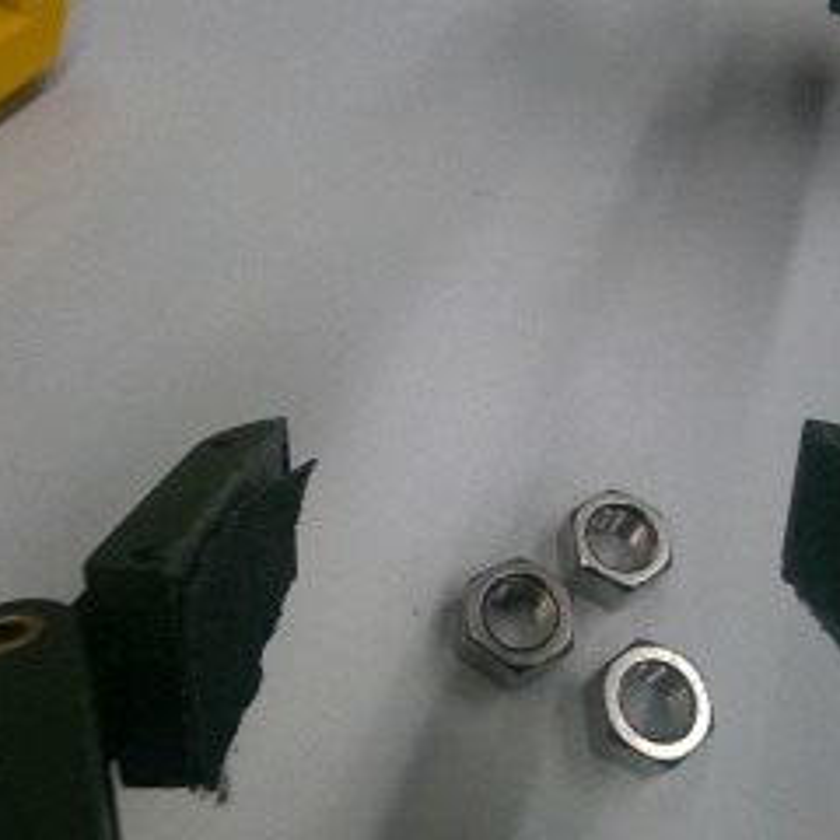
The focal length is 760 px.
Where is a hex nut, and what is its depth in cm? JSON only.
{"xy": [614, 533], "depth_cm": 16.4}
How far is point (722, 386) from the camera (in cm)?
19.8
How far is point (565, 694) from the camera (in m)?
0.150
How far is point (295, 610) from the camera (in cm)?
15.1
